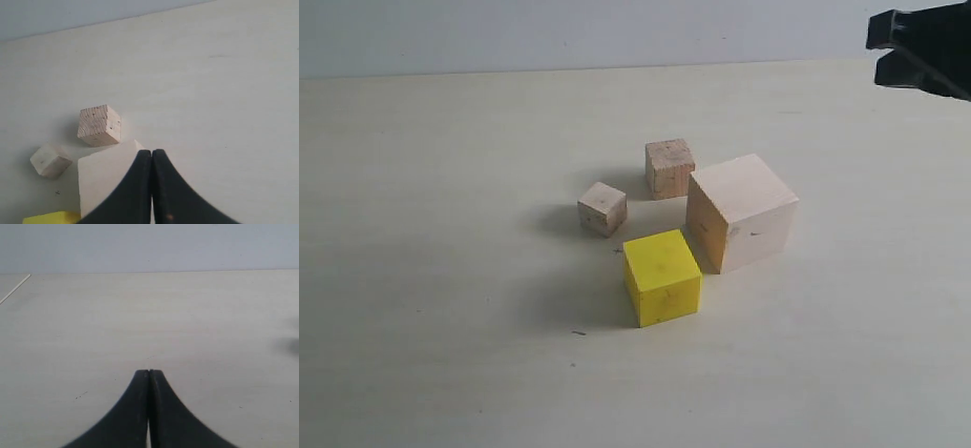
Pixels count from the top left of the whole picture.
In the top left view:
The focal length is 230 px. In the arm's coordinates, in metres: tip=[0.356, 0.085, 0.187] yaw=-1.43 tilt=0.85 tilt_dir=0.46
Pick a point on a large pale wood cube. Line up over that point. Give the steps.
Large pale wood cube: at (100, 181)
Going straight down, the gripper lands at: (201, 195)
Error right in the picture ≈ -0.107 m
Error up in the picture ≈ 0.011 m
Picture right, in the arm's axes = (cos(yaw), sin(yaw)) = (cos(-1.43), sin(-1.43)) = (0.140, -0.990)
Picture up, in the arm's axes = (-sin(yaw), cos(yaw)) = (0.990, 0.140)
Move = error right × picture right + error up × picture up = -0.107 × (0.140, -0.990) + 0.011 × (0.990, 0.140) = (-0.004, 0.107) m
Goal = tip + move = (0.356, 0.085) + (-0.004, 0.107) = (0.352, 0.192) m
Length of the move = √((-0.004)² + 0.107²) = 0.107 m
Lined up to begin with (within 0.02 m)? 0.107 ≥ 0.02, so no
